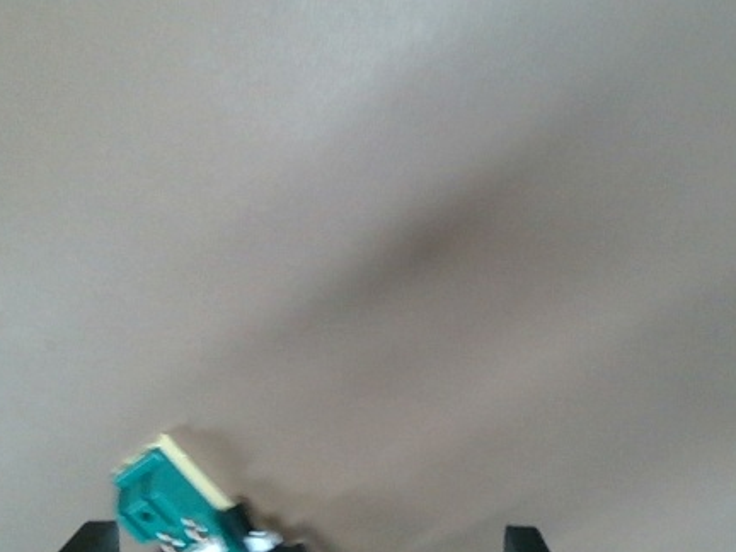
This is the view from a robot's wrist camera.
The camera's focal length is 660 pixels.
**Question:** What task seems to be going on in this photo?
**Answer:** Reaching for or handling a small object

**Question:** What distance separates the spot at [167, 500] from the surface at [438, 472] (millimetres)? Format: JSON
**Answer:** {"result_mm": 183}

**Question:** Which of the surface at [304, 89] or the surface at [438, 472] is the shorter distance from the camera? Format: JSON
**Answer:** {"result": "surface at [304, 89]"}

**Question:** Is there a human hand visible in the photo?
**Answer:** No, there isn't

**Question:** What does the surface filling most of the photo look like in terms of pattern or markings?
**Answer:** It is plain and greyish, with soft, blurry shadows across it.

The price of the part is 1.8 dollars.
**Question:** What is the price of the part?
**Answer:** 1.8 dollars

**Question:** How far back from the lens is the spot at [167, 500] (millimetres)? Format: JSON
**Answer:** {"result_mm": 425}

